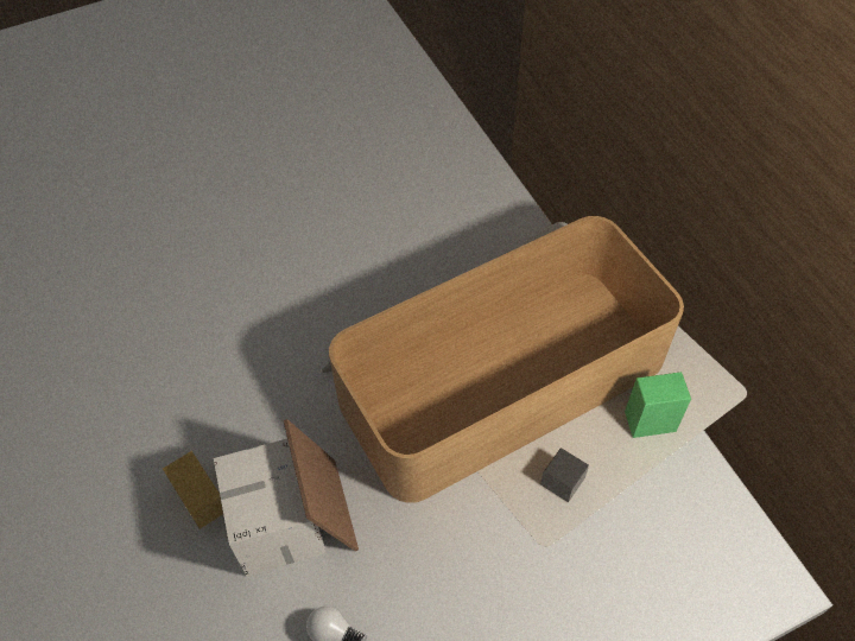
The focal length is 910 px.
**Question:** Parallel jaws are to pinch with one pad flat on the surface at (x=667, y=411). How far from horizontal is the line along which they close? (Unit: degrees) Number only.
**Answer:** 0

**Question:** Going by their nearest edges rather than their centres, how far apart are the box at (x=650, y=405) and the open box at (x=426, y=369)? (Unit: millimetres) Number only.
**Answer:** 19

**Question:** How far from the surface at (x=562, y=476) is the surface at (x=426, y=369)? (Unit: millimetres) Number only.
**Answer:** 187

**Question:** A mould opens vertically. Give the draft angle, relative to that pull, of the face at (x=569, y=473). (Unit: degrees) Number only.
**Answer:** 90

